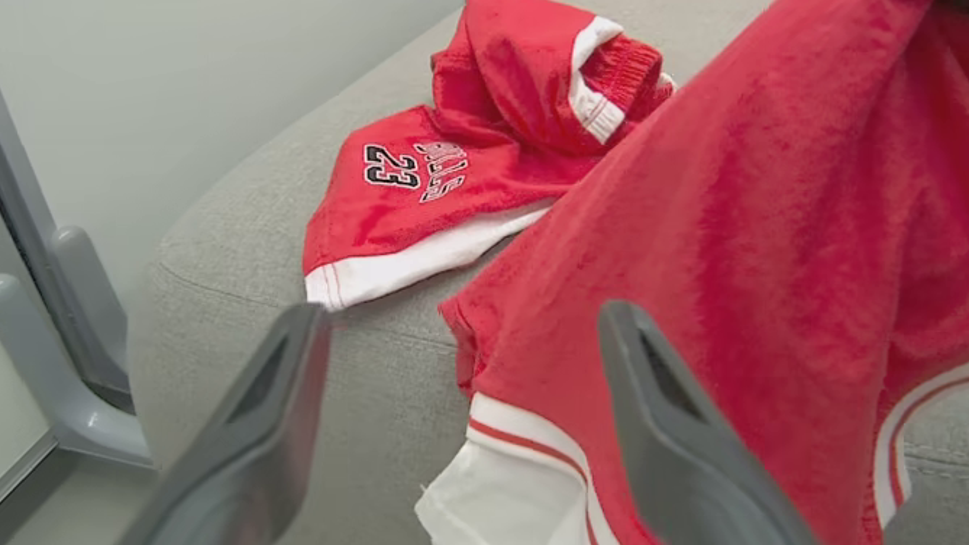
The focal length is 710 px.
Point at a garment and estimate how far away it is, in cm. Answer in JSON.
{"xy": [451, 174], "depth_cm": 39.7}
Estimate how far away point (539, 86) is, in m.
0.37
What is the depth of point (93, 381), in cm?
70.7
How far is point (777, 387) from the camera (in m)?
0.19
